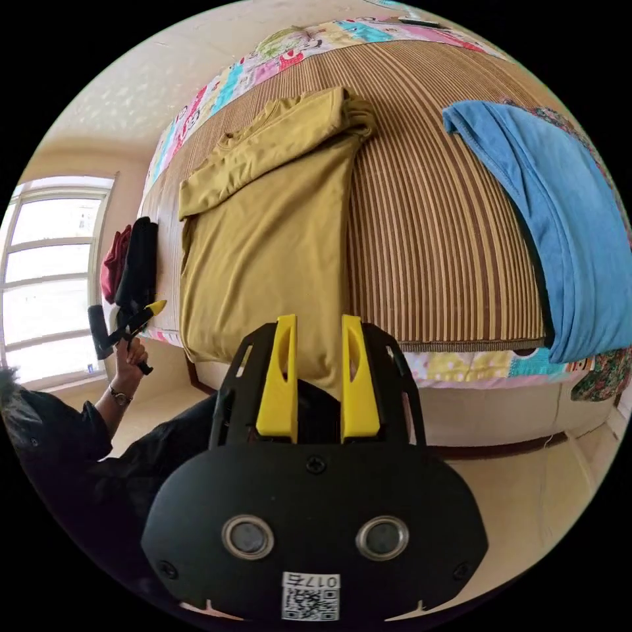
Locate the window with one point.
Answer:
(47, 276)

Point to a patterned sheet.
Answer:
(461, 365)

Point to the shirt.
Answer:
(263,223)

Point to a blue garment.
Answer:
[553, 216]

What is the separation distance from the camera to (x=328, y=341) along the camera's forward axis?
0.24 meters
